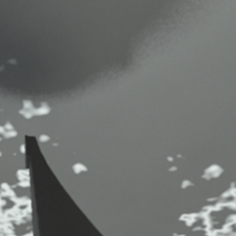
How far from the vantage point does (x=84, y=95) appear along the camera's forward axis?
0.792ft

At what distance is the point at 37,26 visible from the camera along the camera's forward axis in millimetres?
209

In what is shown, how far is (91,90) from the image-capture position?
239 millimetres

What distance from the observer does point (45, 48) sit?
0.716 feet

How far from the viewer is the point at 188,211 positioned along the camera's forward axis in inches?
12.42

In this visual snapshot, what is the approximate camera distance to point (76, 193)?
300mm
